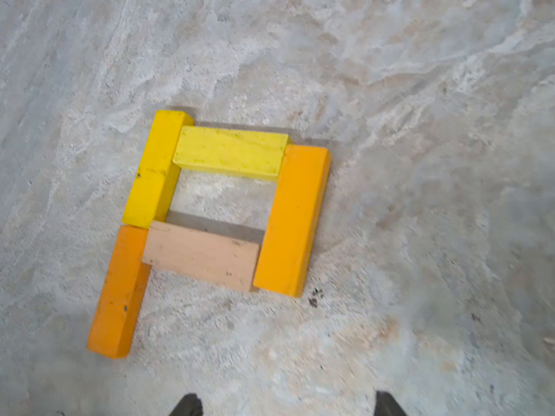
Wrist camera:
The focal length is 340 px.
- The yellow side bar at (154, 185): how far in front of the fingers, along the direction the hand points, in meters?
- Estimated 0.184m.
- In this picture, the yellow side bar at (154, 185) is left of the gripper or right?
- Left!
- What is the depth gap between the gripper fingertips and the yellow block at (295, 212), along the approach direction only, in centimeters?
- 13.5cm ahead.
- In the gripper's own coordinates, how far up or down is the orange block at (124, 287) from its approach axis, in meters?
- Move 0.071m down.
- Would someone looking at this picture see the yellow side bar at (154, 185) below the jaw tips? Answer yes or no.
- No.
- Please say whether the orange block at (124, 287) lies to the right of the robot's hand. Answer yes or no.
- No
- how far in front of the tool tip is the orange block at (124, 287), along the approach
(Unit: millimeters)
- 140mm more.
